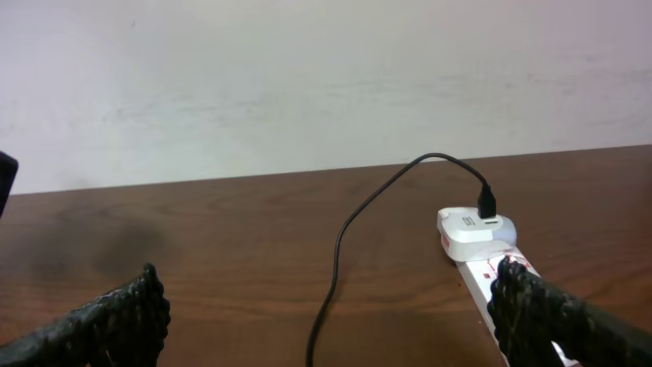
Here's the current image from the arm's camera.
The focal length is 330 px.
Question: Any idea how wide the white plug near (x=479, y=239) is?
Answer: 0.071 m

